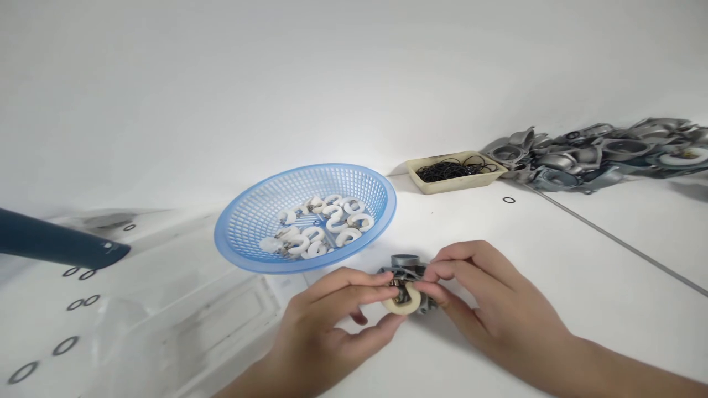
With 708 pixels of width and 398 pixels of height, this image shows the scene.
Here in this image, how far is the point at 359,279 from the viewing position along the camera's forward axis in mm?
178

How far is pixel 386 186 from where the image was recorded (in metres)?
0.279

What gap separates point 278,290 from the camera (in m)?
0.257

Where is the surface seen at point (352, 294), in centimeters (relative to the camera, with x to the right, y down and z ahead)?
(-0.5, 11.7, 15.9)

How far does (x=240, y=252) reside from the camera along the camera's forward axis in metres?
0.226

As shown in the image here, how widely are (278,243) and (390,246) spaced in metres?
0.196

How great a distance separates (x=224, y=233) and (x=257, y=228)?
0.073 meters

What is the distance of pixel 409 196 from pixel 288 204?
27.7cm

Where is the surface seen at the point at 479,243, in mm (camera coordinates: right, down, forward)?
(112, 55, 161)

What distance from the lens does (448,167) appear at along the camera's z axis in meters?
0.392

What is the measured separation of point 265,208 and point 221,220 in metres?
0.089

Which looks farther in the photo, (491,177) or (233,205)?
(491,177)

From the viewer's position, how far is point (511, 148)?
1.240ft

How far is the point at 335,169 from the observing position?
37.0 centimetres

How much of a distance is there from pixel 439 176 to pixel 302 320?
389mm

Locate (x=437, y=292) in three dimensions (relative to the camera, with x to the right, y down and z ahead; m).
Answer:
(0.075, 0.117, 0.164)

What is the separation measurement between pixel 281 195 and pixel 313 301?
286 mm

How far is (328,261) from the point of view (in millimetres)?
195

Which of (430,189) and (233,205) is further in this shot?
(430,189)

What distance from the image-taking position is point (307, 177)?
38.7cm

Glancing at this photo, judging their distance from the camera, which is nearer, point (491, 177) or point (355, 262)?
point (355, 262)
